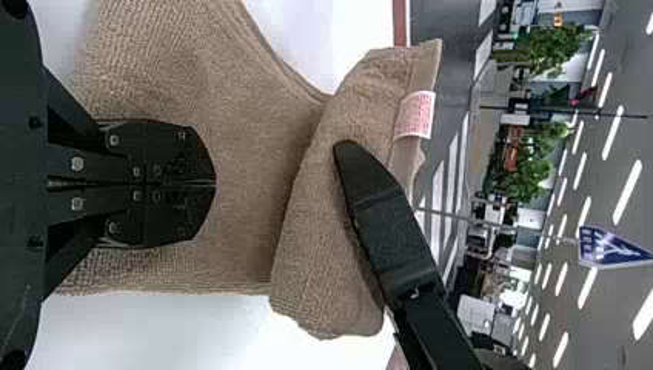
Along the camera's viewing axis, the spot at pixel 450,67 is 4.52m out.
From the viewpoint of this photo, the spot at pixel 447,184 is 5.54m away.
The spot at pixel 549,33 appears at a camera distance of 8.01m.
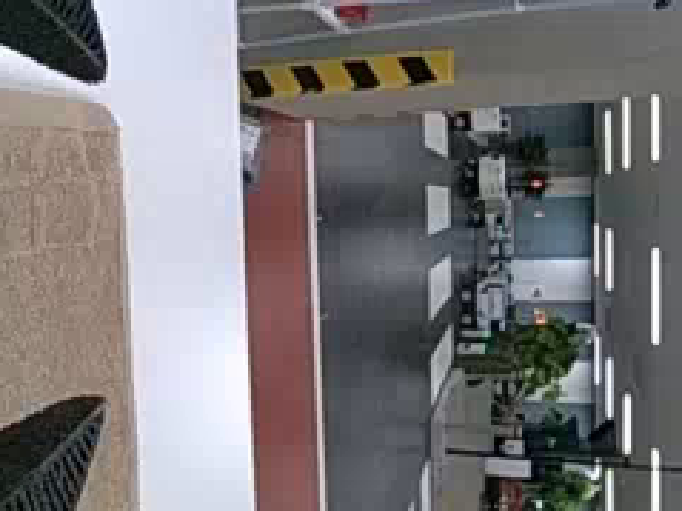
Along the camera's viewing axis, the spot at pixel 383,84 is 2.06m out.
From the viewpoint of this photo, the spot at pixel 497,261 is 11.31m away.
The spot at pixel 594,395 appears at a camera distance of 10.59m.
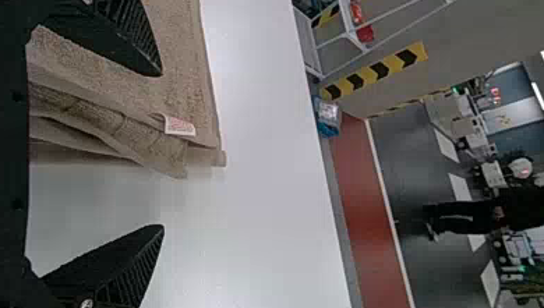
Along the camera's viewing axis, the spot at pixel 239,89 is 0.36m out.
From the viewpoint of this photo, the spot at pixel 413,247 is 3.17m away.
The spot at pixel 113,209 appears at a camera distance of 0.22m.
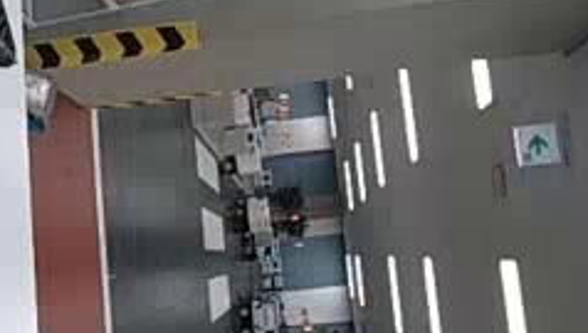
Along the camera's viewing axis, the spot at pixel 95,193 is 3.27m out.
From the viewpoint of this photo, the spot at pixel 537,245 is 3.74m away.
The spot at pixel 554,314 appears at a camera distance of 3.55m.
